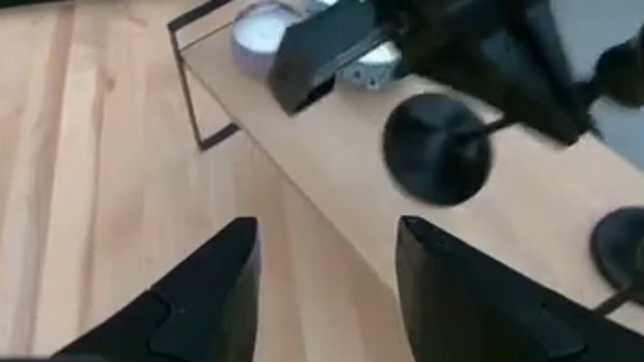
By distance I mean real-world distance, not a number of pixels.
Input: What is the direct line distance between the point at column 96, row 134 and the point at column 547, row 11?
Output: Around 505 mm.
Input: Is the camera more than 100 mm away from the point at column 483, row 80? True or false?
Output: true
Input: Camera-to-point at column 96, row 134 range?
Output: Roughly 620 mm.
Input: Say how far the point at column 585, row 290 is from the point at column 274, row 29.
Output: Around 285 mm, point to point.
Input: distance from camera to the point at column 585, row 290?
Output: It's 387 mm away.
